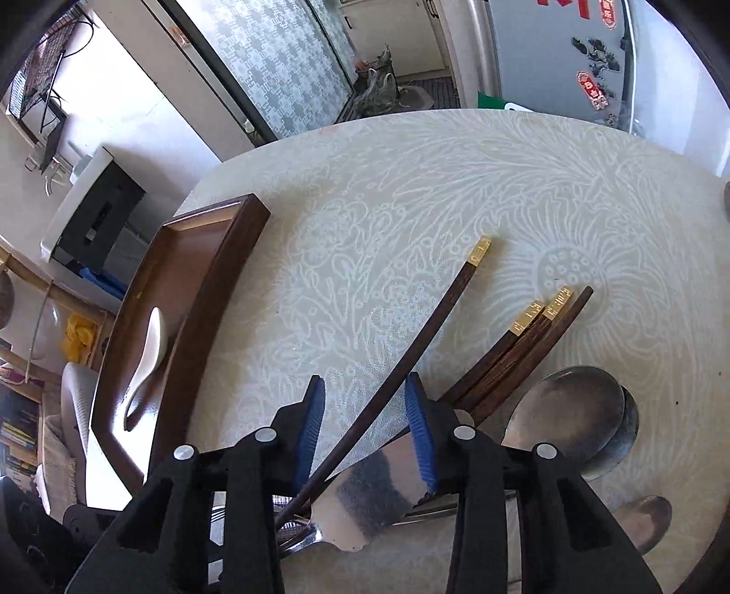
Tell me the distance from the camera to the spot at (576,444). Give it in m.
~0.076m.
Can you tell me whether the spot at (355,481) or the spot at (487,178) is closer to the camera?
The spot at (355,481).
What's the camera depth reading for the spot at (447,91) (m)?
~1.280m.
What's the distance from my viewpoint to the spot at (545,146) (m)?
~0.164m.
